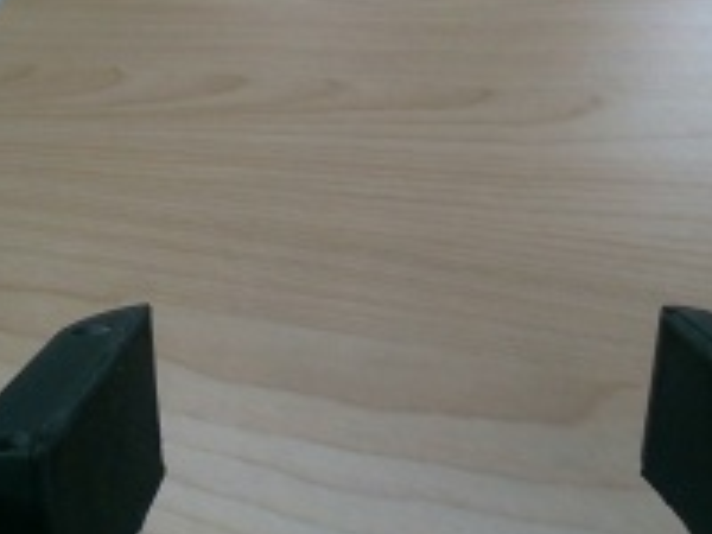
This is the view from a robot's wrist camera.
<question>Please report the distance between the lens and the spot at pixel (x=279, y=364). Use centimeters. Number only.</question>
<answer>19.5</answer>
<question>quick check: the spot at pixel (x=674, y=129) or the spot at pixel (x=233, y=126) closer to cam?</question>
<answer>spot at pixel (x=674, y=129)</answer>
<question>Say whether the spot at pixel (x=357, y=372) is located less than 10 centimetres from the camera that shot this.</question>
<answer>No.</answer>
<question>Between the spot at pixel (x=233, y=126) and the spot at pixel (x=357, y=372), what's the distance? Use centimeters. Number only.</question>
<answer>10.6</answer>
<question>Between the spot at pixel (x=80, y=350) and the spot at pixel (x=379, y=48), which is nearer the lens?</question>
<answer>spot at pixel (x=80, y=350)</answer>
